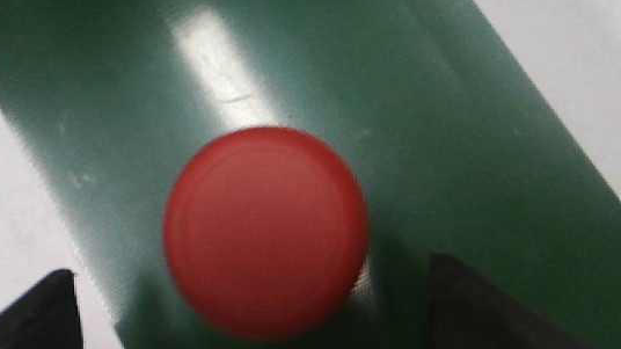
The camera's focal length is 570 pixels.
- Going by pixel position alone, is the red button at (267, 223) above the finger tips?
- yes
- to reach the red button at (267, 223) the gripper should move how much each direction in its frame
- right by 0 centimeters, then up by 2 centimeters, then back by 0 centimeters
